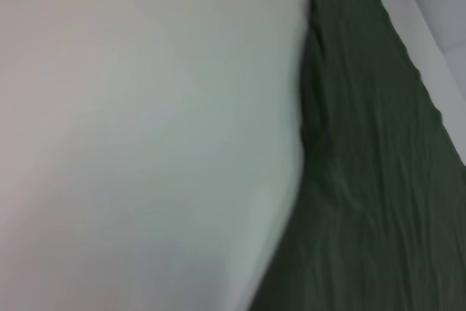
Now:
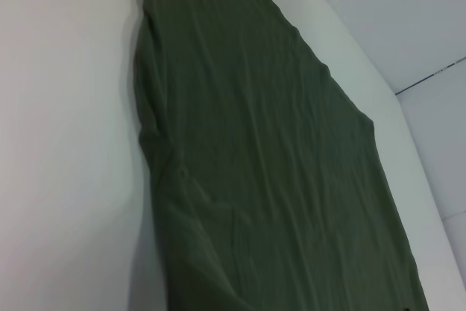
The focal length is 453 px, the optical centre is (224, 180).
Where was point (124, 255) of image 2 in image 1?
[287, 217]
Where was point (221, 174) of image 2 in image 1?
[355, 178]
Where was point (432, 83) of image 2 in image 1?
out of view
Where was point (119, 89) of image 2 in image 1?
[292, 83]
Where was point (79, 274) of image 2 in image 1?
[260, 219]
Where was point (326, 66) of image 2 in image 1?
[440, 113]
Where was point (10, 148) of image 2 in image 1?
[227, 105]
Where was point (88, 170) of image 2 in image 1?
[269, 140]
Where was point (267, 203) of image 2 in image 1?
[386, 218]
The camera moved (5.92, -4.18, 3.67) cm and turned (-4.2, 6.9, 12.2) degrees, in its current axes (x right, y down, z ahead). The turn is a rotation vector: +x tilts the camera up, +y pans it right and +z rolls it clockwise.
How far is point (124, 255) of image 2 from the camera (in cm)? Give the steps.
Same point in image 1: (287, 217)
Lens distortion: small
With the camera's turn undone = (287, 217) rotated by (4.2, -6.9, -12.2) degrees = (235, 176)
Shift in x = 235 - 124 = 111 px
Pixels from centre = 235 - 224 = 11 px
Depth = (focal length * move right - pixels from centre * move ahead) / shift = (453 * 5.92 - 11 * 3.67) / 111 = (2681.76 - 40.37) / 111 = 2641.39 / 111 = 23.8 cm
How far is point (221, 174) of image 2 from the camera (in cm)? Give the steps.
Same point in image 1: (355, 178)
Lens distortion: small
With the camera's turn undone = (355, 178) rotated by (4.2, -6.9, -12.2) degrees = (292, 124)
Shift in x = 292 - 221 = 71 px
Pixels from centre = 292 - 224 = 68 px
Depth = (focal length * move right - pixels from centre * move ahead) / shift = (453 * 5.92 - 68 * 3.67) / 71 = (2681.76 - 249.56) / 71 = 2432.2 / 71 = 34.3 cm
